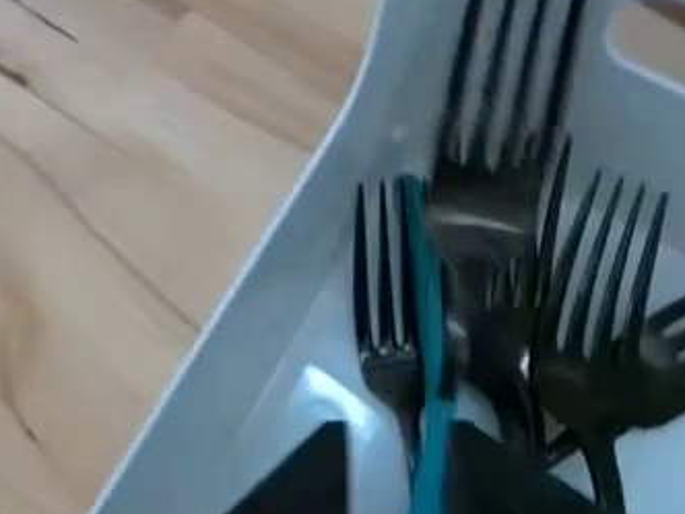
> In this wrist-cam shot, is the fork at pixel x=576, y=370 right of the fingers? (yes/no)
Yes
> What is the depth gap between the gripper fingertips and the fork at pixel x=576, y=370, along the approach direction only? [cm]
Approx. 4.9 cm
